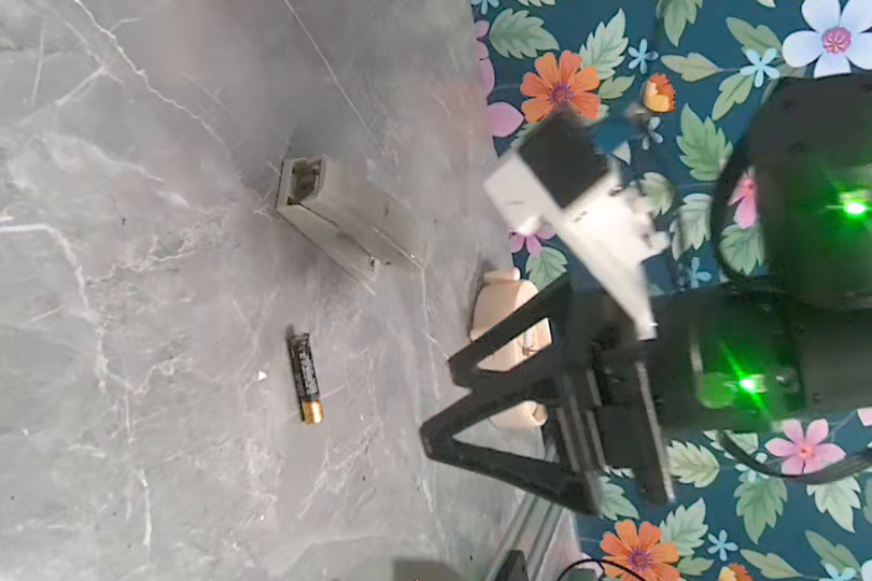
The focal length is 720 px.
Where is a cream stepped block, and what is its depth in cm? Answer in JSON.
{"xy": [341, 228], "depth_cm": 40.0}
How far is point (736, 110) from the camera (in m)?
0.728
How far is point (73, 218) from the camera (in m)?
0.264
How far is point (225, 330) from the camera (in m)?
0.331
